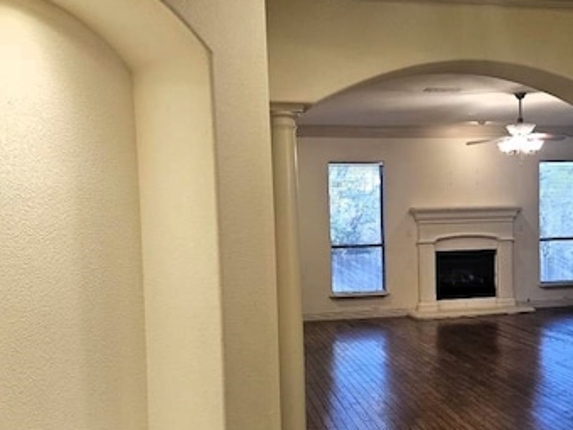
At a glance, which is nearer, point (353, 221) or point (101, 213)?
point (101, 213)

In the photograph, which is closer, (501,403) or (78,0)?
(78,0)

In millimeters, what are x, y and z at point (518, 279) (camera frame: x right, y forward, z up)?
(3761, 10017, -1039)

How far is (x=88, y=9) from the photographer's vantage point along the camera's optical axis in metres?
2.54

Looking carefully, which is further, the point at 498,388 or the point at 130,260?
the point at 498,388

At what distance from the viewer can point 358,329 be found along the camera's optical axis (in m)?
8.94

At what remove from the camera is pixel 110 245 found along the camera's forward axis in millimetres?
2714

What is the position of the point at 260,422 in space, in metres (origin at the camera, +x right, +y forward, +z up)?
(-0.10, 2.65, -0.85)

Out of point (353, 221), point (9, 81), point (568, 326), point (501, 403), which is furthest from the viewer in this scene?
point (353, 221)

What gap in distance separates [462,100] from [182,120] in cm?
558

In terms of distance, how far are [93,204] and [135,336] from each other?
1.86 ft

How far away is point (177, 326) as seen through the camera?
2.68m

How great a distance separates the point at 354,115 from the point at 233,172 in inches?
256

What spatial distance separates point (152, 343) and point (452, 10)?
242 cm

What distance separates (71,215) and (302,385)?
5.68 feet

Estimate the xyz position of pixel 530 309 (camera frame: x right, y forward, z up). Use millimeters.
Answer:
(3873, 9769, -1504)

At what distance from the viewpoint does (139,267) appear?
9.20ft

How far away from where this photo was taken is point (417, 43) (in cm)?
360

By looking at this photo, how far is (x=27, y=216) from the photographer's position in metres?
2.46

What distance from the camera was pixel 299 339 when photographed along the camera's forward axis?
3.68 metres

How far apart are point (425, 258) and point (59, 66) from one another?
801 cm

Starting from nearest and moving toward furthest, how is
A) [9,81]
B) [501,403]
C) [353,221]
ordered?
[9,81] < [501,403] < [353,221]

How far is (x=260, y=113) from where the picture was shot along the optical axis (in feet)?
8.90
